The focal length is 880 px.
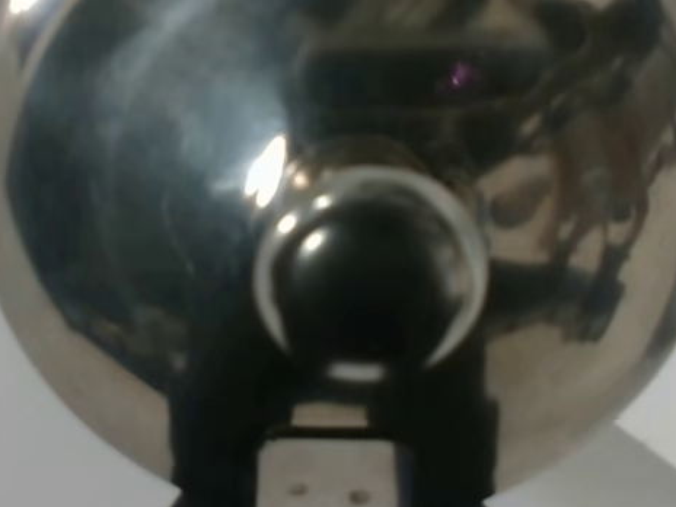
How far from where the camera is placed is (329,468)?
0.096 m

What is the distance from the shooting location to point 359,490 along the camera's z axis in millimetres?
98

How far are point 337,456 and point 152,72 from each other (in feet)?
0.150

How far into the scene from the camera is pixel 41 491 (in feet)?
1.186

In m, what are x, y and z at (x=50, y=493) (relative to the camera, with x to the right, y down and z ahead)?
(-0.119, 0.099, 0.362)

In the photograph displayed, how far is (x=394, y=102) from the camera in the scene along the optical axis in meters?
0.092

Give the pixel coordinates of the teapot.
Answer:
[357, 140]

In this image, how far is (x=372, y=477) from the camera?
97 mm

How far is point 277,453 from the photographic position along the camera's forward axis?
9.6cm

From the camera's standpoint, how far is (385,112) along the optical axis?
0.092 metres

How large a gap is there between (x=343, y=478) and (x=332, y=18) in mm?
49

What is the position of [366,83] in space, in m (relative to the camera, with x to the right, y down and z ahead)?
(0.003, -0.018, 0.092)

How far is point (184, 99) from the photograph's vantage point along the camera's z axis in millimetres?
94
